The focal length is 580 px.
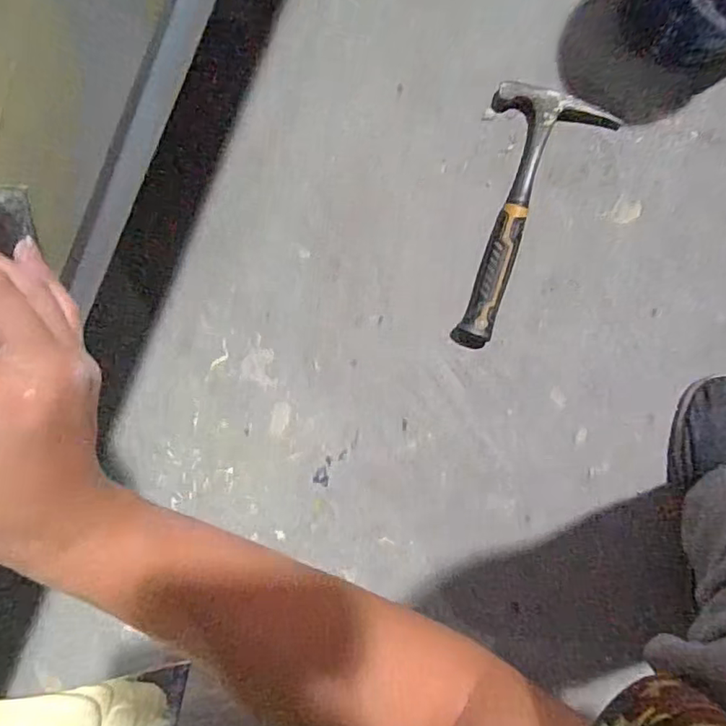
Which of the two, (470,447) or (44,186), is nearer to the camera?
(44,186)

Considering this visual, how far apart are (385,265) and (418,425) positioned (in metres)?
0.18

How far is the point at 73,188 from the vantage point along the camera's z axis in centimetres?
35.4

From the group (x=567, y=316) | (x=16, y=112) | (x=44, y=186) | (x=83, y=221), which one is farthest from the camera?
(x=567, y=316)

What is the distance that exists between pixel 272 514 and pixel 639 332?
1.471 ft

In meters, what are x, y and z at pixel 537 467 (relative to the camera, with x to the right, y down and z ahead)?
(0.187, 0.112, 0.619)

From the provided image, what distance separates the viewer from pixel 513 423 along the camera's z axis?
0.62 m

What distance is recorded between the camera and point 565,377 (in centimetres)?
61.7

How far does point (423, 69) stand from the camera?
0.64 metres

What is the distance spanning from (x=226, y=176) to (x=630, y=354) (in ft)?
1.62

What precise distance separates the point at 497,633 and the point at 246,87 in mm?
665

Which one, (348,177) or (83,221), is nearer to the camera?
(83,221)

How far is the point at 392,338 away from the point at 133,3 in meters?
0.39

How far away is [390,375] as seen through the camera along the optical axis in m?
0.64

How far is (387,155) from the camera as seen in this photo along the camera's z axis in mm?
647

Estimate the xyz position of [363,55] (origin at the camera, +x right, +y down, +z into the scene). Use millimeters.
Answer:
(0, -345, 647)

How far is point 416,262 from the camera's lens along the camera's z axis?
0.64m

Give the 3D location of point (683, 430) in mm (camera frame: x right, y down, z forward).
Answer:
(324, 68, 583)

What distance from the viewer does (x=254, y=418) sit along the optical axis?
2.186ft

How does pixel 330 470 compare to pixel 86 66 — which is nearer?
pixel 86 66

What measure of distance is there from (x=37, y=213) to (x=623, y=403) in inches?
21.80

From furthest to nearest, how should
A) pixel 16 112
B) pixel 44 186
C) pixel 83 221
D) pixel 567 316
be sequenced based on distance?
pixel 567 316 > pixel 83 221 > pixel 44 186 > pixel 16 112

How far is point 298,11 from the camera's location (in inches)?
25.72
